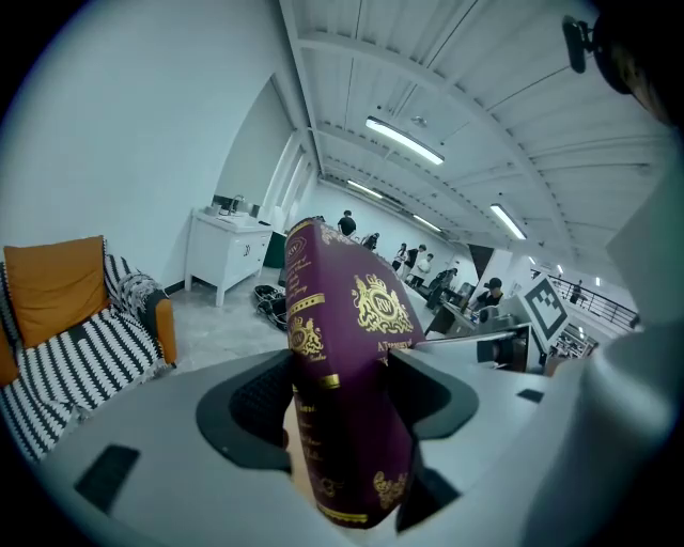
Query: Depth reading at the spot at x=247, y=331 (m)?
Result: 1.25 m from the camera.
Query: how far apart the spot at x=374, y=193 and the spot at x=468, y=239
(in m)
Result: Around 3.58 m.
Query: What is the direct line distance between the spot at x=238, y=190 and the spot at x=462, y=323 (m)?
Result: My estimate is 3.65 m.
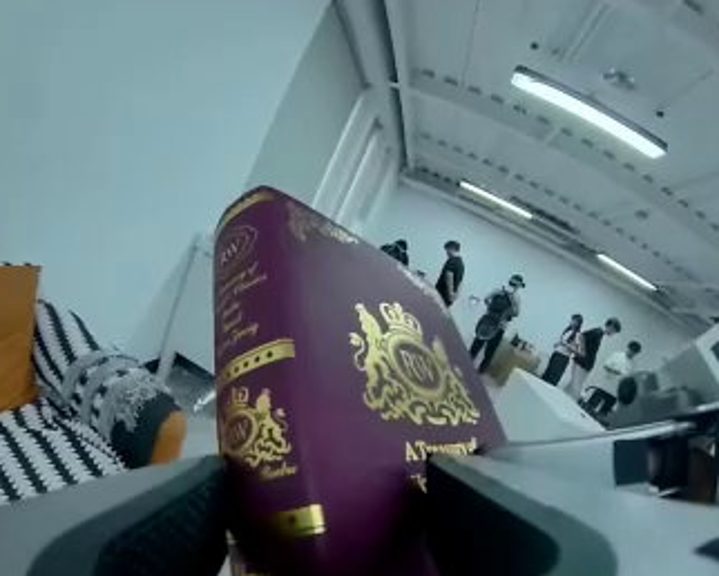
Query: Depth reading at the spot at x=347, y=469 (m)?
Result: 0.10 m from the camera.
Query: how far apart the spot at x=534, y=97 and the spot at x=36, y=389
(in m)
Result: Around 3.62 m.
Query: What is the direct line distance between the spot at x=525, y=228 and the spot at x=157, y=101 (m)?
Result: My estimate is 5.42 m.
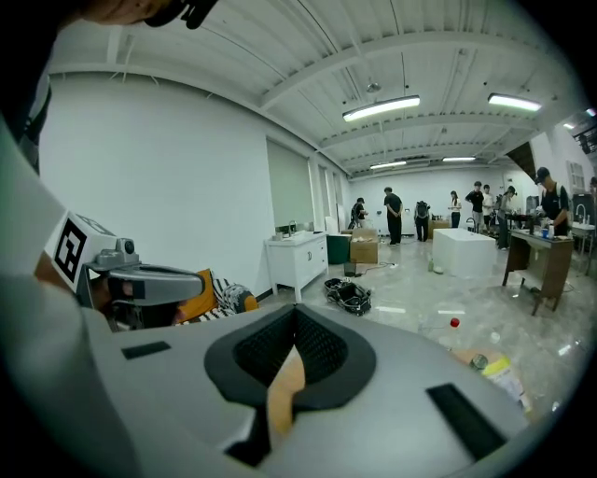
Query: Depth reading at the spot at x=373, y=212 (m)?
Result: 5.06 m from the camera.
Query: how far apart the spot at x=331, y=145 and the spot at x=289, y=291
(in m)
Result: Around 3.20 m.
Query: What is the direct line distance between the spot at x=384, y=167 and the spot at x=411, y=213 (m)?
Result: My estimate is 1.95 m.
